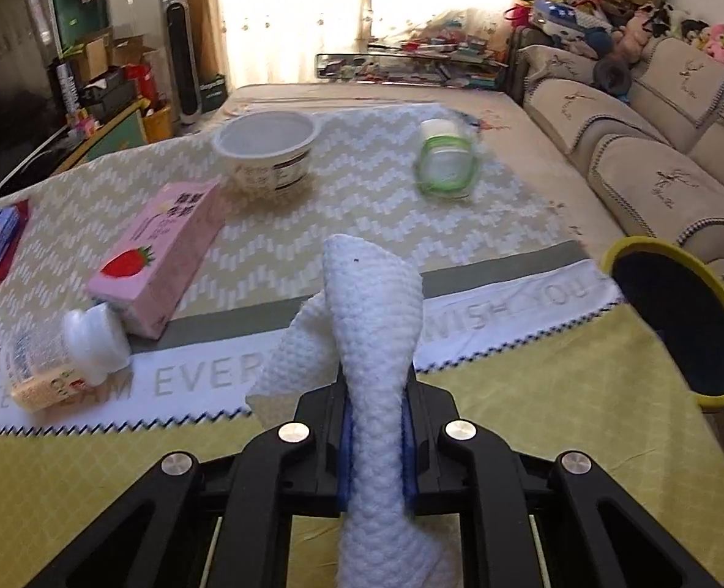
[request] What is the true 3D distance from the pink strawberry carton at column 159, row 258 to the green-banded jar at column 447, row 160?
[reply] 241 millimetres.
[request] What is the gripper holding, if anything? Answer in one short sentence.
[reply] The gripper is holding a white, textured cloth or paper towel between its jaws.
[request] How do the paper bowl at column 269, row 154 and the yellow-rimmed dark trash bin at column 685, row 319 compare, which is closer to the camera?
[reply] The paper bowl.
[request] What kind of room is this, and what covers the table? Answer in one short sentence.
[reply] It looks like a living room, and the table is covered with a patterned cloth that has a yellow section and a white band of lettering.
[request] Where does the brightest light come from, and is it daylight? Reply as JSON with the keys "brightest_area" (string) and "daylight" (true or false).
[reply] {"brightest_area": "curtained window at the back", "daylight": true}
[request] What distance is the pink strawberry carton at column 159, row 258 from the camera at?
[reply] 208 millimetres.
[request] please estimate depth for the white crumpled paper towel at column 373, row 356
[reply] 102 millimetres.
